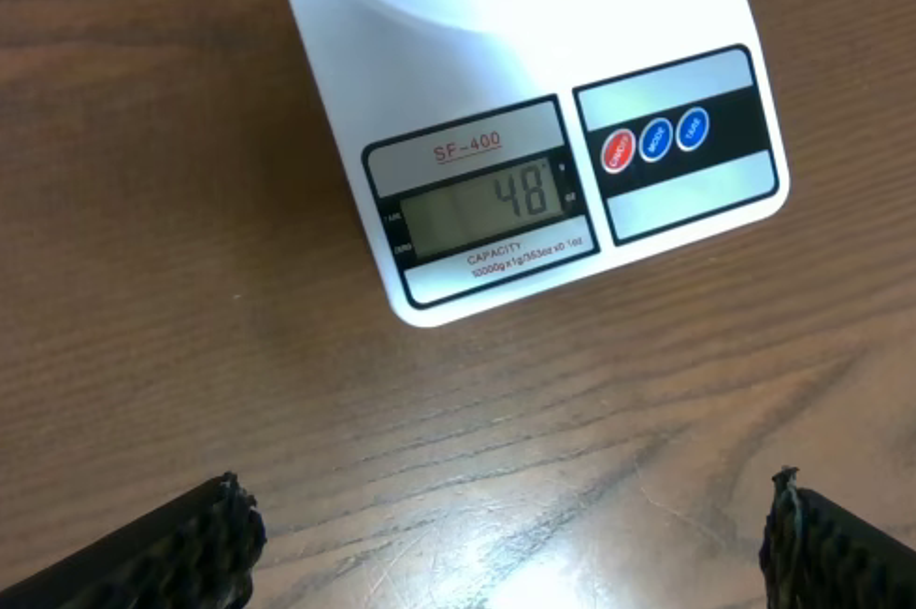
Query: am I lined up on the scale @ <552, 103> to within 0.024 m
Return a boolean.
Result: false
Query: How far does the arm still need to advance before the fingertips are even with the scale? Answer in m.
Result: 0.141
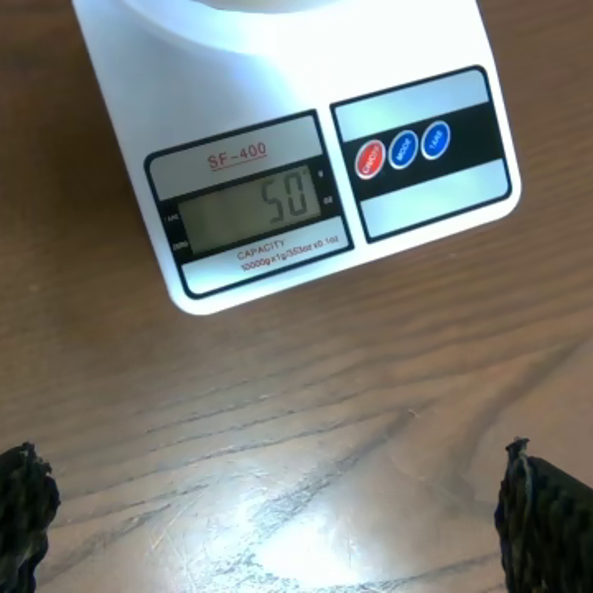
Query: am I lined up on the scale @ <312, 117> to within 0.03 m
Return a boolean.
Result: false
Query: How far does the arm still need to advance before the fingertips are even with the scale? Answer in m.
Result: 0.142
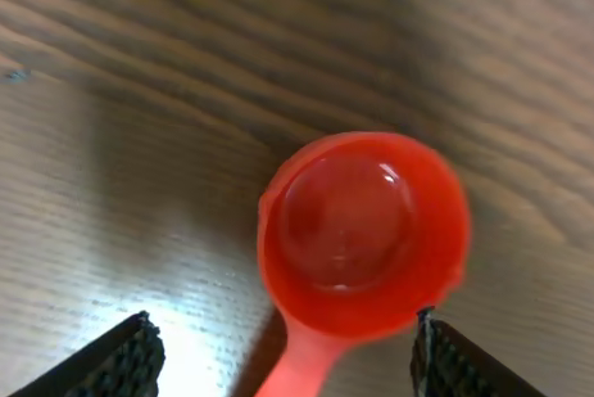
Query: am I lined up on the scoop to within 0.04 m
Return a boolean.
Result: true
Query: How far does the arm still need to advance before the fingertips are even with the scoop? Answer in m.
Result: 0.060
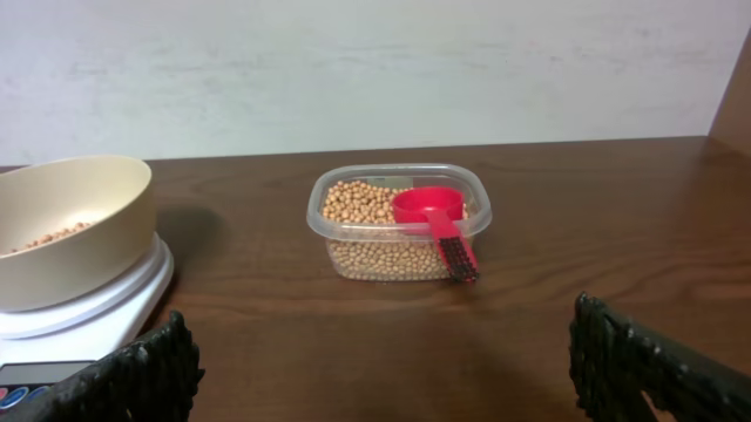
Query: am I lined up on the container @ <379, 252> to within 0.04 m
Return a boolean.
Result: false
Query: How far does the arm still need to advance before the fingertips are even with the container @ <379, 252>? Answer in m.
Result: 0.207
